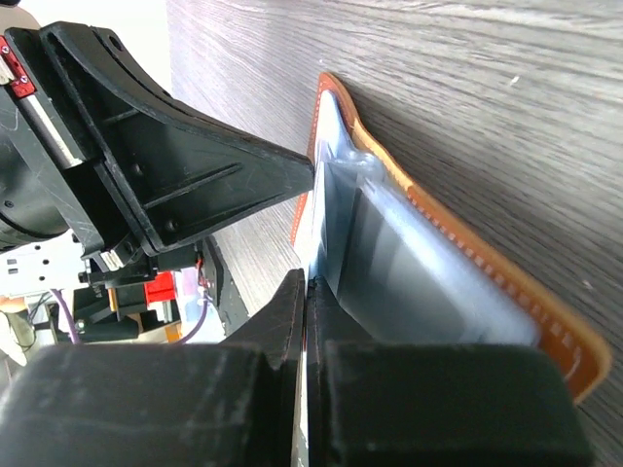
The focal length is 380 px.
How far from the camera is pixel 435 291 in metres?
0.119

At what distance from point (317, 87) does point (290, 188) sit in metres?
0.051

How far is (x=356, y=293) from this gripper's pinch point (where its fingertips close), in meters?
0.025

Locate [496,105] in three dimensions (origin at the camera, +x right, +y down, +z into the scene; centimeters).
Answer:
(4.9, -3.4, 10.1)

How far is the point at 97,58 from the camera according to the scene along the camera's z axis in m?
0.149

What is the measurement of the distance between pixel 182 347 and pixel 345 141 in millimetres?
133

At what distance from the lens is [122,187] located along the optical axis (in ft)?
0.536

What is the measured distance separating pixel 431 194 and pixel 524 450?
0.105 meters

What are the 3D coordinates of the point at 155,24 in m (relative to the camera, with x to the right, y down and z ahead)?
(-0.258, -0.341, 0.618)

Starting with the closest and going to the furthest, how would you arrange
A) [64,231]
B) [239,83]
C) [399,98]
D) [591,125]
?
[591,125]
[399,98]
[64,231]
[239,83]

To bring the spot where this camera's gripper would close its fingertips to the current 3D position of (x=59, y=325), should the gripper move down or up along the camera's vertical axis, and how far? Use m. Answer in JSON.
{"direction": "down", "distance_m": 0.183}

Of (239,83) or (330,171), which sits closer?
(330,171)

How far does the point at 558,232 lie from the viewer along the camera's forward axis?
9.1 centimetres

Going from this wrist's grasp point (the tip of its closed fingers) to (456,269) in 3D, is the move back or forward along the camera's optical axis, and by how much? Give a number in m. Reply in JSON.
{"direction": "back", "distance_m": 0.038}

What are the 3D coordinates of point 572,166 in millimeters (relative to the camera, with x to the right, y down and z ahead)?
(59, -15, 86)

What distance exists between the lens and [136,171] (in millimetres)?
170

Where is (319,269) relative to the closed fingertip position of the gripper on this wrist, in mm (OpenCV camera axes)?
(6, -2, 14)

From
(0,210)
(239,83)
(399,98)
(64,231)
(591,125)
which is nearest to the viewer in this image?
(591,125)

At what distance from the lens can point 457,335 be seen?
0.113 metres

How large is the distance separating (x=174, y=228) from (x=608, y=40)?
17.0cm

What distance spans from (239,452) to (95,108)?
0.162 metres

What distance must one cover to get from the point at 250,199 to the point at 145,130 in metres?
0.055

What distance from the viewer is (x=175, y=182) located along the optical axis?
0.178m

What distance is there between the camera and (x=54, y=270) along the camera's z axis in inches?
16.35

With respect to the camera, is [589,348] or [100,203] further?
[100,203]

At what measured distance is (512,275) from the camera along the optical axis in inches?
3.93

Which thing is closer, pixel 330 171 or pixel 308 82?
pixel 330 171
